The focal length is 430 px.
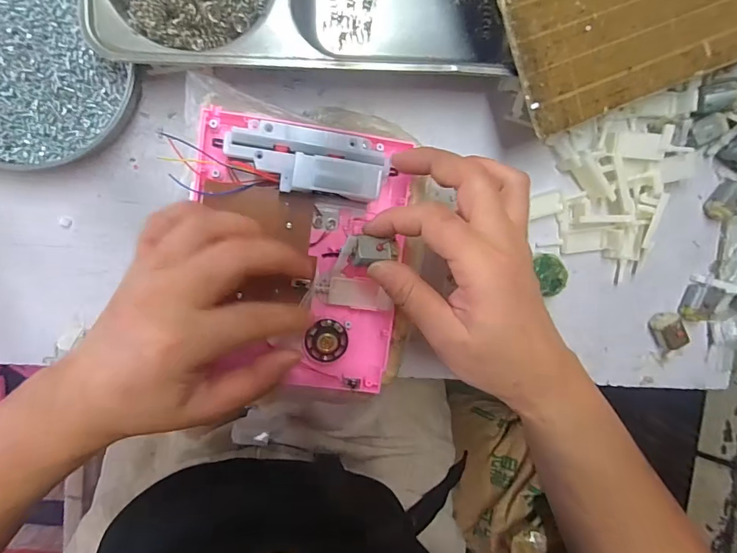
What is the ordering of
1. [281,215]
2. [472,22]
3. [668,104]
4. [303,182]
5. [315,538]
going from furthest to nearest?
[315,538]
[668,104]
[472,22]
[281,215]
[303,182]

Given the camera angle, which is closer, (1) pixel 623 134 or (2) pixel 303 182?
(2) pixel 303 182

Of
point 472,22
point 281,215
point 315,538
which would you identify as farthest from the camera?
point 315,538

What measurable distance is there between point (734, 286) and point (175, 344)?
0.41 meters

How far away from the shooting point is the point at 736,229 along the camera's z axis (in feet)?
1.17

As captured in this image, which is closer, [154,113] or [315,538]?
[154,113]

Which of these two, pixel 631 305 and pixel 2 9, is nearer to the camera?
pixel 2 9

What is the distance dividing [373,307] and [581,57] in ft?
0.66

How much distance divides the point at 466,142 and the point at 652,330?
211mm

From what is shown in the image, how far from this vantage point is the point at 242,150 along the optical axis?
24.3 cm

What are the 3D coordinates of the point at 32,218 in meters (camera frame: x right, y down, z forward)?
(-0.225, -0.039, 0.273)

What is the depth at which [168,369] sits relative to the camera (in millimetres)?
193

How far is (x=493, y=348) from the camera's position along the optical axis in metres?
0.22

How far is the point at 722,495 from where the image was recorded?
15.36 inches

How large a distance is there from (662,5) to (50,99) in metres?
0.40

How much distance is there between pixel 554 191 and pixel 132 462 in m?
0.44

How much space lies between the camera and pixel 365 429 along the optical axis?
1.241ft

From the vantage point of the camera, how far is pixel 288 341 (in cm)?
28.2

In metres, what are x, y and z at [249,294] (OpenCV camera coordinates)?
(-0.076, 0.012, 0.268)

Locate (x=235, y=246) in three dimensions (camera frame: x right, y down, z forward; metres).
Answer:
(-0.067, -0.015, 0.211)

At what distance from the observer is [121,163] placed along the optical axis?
0.28 meters

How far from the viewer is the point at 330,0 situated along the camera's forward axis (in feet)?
0.92

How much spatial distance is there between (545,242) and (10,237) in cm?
37.9
